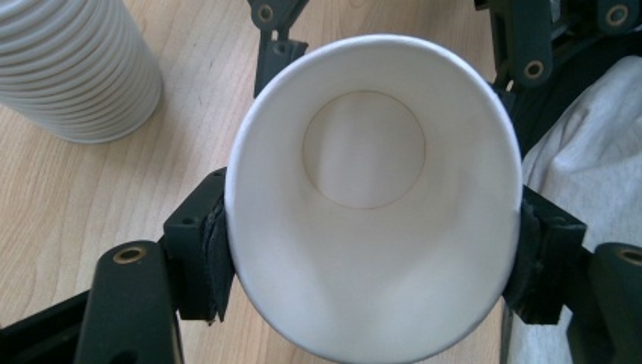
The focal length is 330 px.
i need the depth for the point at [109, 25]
13.5 centimeters
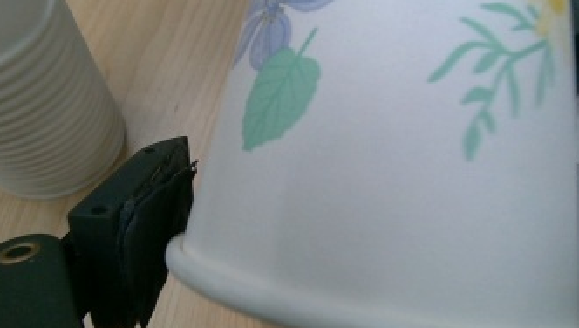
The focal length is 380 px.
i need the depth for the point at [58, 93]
15.0 centimeters
